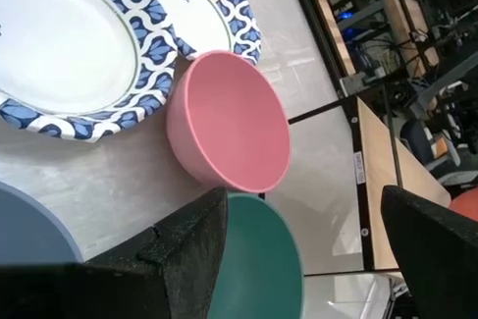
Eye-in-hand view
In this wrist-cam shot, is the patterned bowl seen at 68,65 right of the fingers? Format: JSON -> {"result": false}
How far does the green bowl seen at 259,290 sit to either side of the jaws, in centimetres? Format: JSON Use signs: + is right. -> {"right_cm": -2.9}
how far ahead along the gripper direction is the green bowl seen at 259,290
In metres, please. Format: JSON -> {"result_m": 0.170}
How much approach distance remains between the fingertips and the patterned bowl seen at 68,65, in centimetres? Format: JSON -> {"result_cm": 19.1}
